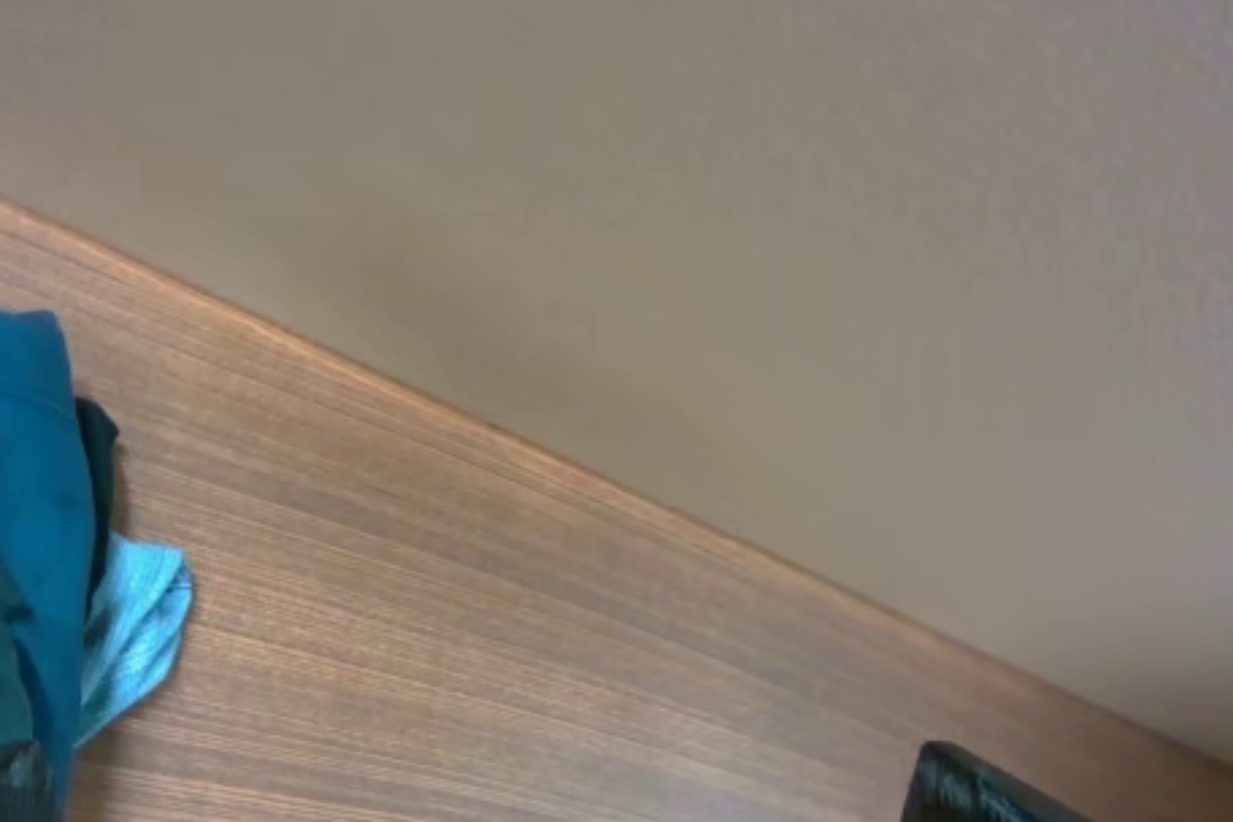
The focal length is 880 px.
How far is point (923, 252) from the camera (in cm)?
37.3
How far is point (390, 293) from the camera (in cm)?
45.7
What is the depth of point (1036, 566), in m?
0.585
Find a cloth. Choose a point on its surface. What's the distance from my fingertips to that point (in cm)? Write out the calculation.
Where the fingertips would meet: at (478, 786), depth ≈ 9.5 cm
Cloth: at (141, 604), depth ≈ 36.2 cm
Ahead = object depth − fingertip depth = 36.2 − 9.5 = 26.7 cm
Right of the fingertips ≈ -14.2 cm
Down from the fingertips ≈ 2.0 cm
Total distance = √(ahead² + right² + down²) = √(26.7² + (-14.2)² + 2.0²) = 30.3 cm
